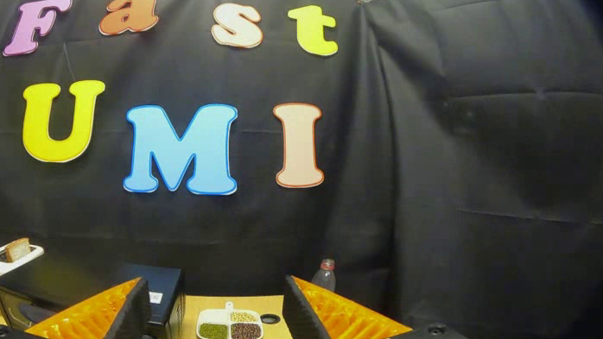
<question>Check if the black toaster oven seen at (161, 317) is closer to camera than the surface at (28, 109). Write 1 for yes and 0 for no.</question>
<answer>1</answer>
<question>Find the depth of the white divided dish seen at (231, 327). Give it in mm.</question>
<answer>Roughly 531 millimetres.</answer>
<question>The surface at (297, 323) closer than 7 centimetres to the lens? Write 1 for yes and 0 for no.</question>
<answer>0</answer>
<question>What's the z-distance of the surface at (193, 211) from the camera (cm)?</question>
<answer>The camera is 79.0 centimetres from the surface at (193, 211).</answer>
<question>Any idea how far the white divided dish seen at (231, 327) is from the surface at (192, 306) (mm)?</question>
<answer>Around 147 millimetres, point to point.</answer>
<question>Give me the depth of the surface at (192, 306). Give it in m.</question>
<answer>It's roughly 0.609 metres from the lens.</answer>
